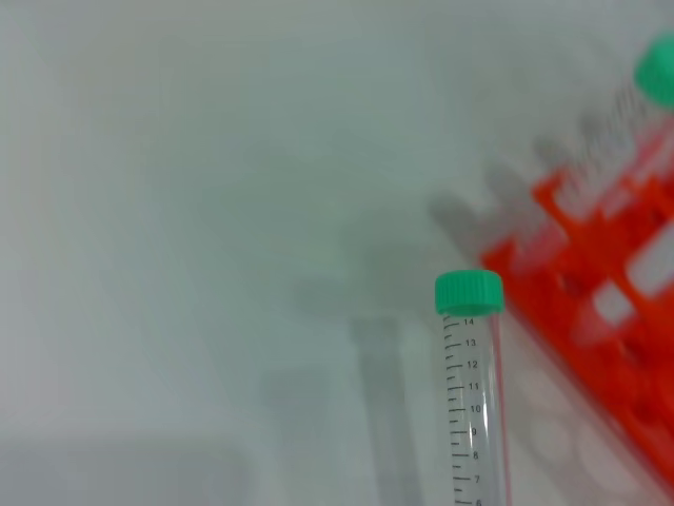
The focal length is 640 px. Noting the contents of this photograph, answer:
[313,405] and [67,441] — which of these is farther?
[313,405]

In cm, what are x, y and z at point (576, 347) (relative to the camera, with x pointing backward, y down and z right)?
(-25.6, 3.6, 9.8)

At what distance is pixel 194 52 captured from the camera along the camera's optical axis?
0.987ft

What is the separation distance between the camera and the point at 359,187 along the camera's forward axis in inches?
11.14

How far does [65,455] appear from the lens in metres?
0.196

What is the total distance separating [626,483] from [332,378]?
11.6 cm

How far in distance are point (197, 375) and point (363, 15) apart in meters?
0.219

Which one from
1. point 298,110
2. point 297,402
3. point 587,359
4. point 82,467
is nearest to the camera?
point 82,467

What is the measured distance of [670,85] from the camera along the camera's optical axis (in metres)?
0.180

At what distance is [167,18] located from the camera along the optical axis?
0.307 metres

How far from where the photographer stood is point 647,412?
0.247 metres

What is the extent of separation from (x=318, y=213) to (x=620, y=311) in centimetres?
12.1

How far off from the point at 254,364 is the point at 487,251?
110mm

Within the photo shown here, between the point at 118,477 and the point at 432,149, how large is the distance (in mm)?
197

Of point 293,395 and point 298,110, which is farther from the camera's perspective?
point 298,110

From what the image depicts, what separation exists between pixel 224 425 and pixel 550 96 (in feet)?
0.815

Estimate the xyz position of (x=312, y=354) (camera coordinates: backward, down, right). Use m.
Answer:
(-0.234, 0.036, -0.006)

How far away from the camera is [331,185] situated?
0.918 feet

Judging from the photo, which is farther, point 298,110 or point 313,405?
point 298,110

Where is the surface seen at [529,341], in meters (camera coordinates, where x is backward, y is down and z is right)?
(-0.263, 0.035, 0.081)

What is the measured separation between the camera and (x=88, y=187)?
250 mm

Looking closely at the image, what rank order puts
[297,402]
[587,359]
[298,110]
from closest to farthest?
[297,402] < [587,359] < [298,110]

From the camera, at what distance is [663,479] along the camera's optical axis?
243 mm
